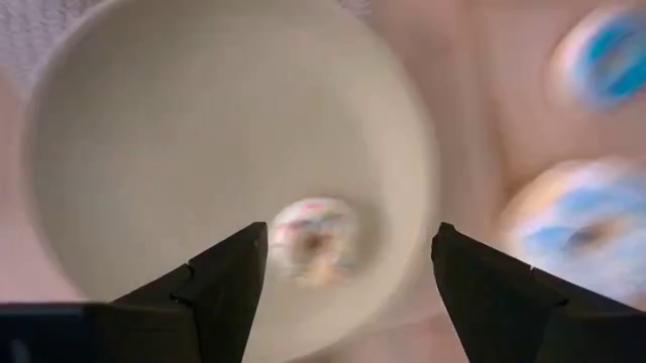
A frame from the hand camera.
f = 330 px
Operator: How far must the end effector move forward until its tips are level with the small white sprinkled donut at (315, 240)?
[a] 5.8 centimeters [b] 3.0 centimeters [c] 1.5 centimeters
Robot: a
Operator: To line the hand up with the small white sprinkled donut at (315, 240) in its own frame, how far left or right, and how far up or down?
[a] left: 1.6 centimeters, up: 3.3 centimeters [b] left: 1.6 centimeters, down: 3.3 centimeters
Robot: b
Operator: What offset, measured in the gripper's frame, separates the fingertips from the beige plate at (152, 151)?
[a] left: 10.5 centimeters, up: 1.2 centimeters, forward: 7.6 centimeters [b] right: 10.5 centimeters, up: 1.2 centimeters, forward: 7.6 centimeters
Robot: a
